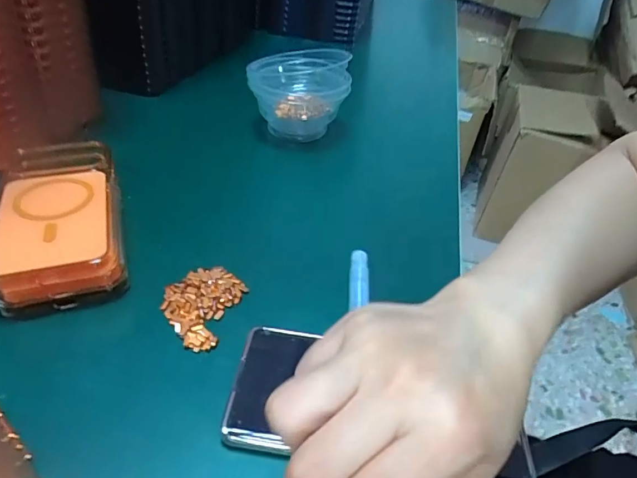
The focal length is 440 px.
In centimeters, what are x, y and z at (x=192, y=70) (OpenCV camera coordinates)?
(-17.0, -22.6, 59.4)

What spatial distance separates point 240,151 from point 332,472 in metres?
0.44

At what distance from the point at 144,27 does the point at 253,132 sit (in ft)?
0.56

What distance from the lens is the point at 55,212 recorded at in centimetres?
31.6

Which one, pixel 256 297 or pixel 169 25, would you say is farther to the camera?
pixel 256 297

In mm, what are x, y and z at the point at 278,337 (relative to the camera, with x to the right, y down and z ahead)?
(-25, 62, 277)

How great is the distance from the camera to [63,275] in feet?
0.92

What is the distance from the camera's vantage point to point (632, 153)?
1.004 feet

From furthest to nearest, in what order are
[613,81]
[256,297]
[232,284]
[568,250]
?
[613,81] → [256,297] → [232,284] → [568,250]

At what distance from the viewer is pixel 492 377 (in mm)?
173

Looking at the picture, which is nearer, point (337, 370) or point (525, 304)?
point (337, 370)

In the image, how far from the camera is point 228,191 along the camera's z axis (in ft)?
1.90

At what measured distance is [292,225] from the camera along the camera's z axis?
644 mm

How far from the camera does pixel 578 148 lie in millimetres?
1565

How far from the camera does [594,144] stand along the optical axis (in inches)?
62.37

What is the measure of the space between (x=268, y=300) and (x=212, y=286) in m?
0.32

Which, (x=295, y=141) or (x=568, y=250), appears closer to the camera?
(x=568, y=250)

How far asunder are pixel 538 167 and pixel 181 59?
1.37m

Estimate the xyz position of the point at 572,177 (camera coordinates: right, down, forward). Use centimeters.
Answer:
(17.9, -4.3, 31.4)

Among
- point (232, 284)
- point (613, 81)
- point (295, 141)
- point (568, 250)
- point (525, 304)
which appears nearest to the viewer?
point (525, 304)

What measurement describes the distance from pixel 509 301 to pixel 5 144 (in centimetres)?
41.6

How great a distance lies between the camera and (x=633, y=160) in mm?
301

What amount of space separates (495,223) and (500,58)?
136.1 centimetres
